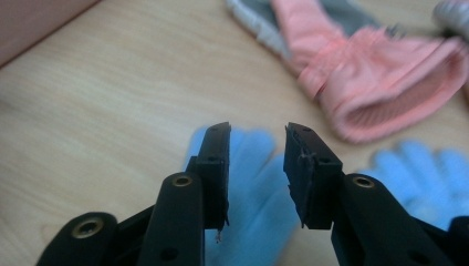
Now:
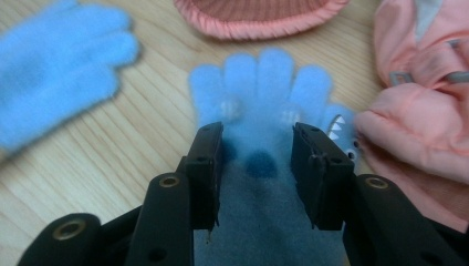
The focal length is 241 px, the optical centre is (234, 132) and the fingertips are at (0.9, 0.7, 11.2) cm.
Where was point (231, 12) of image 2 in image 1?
[373, 120]
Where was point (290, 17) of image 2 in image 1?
[413, 109]
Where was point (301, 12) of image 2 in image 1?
[420, 103]
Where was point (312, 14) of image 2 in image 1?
[430, 102]
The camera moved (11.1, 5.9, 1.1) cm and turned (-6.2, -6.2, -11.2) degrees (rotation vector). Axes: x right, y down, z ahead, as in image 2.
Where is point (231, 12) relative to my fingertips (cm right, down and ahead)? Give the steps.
Same point in image 1: (373, 120)
Lens distortion: small
Corrected for the turn = (373, 120) rotated by (6.2, 6.2, 11.2) degrees = (413, 124)
Disparity in x = 413 - 231 = 182 px
Pixels from centre = 413 - 234 = 179 px
Depth = (focal length * move right - pixels from centre * move ahead) / disparity = (241 * 11.1 - 179 * 1.1) / 182 = (2675.1 - 196.9) / 182 = 2478.2 / 182 = 13.6 cm
Right of the camera = (x - centre x) * depth / focal length = (231 - 234) * 13.6 / 241 = -0.2 cm
Down from the camera = (y - centre y) * depth / focal length = (12 - 132) * 13.6 / 241 = -6.8 cm
From the fingertips = (right, down, depth) - fingertips = (-0.2, -6.8, 13.6) - (0.9, 0.7, 11.2) = (-1.1, -7.5, 2.4) cm
If I closed now, would that point be between the fingertips? no
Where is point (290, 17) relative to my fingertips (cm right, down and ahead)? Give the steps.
Same point in image 1: (413, 109)
Lens distortion: small
Corrected for the turn = (413, 109) rotated by (6.2, 6.2, 11.2) degrees = (463, 121)
Disparity in x = 463 - 290 = 173 px
Pixels from centre = 463 - 234 = 229 px
Depth = (focal length * move right - pixels from centre * move ahead) / disparity = (241 * 11.1 - 229 * 1.1) / 173 = (2675.1 - 251.9) / 173 = 2423.2 / 173 = 14.0 cm
Right of the camera = (x - centre x) * depth / focal length = (290 - 234) * 14.0 / 241 = 3.3 cm
Down from the camera = (y - centre y) * depth / focal length = (17 - 132) * 14.0 / 241 = -6.7 cm
From the fingertips = (right, down, depth) - fingertips = (3.3, -6.7, 14.0) - (0.9, 0.7, 11.2) = (2.4, -7.4, 2.8) cm
If I closed now, would that point be between the fingertips? no
